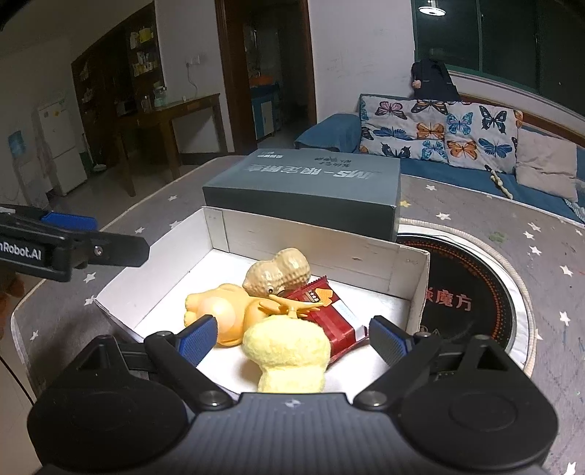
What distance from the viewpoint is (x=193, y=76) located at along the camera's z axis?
2.121m

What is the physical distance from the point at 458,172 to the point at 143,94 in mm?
3273

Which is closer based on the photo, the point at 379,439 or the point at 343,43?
the point at 379,439

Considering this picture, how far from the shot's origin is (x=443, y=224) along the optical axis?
0.371 metres

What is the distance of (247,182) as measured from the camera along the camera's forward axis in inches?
14.63

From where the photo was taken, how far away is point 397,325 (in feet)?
0.791

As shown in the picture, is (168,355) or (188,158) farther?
(188,158)

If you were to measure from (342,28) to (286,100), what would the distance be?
2.211 meters

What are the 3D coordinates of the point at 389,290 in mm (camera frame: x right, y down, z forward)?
(101, 41, 268)

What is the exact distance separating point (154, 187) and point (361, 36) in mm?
2296

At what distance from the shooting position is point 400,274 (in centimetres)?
25.2

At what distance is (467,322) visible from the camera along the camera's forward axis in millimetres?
234

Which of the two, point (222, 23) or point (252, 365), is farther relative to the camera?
point (222, 23)

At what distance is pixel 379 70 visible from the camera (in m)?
1.570

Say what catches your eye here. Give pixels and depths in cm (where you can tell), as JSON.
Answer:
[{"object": "orange rubber toy", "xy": [216, 309]}, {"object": "black round disc", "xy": [472, 296], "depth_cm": 26.0}, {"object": "white open box", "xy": [219, 234], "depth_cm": 34.1}, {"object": "red snack packet", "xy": [329, 314], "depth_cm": 22.9}, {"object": "yellow plush toy", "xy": [287, 353], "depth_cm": 16.9}, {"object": "large dark grey box", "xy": [311, 186], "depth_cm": 34.3}]

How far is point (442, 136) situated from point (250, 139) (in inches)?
71.88

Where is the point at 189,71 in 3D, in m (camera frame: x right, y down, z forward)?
(-0.997, -1.761, 2.092)

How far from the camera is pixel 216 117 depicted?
232.2 centimetres
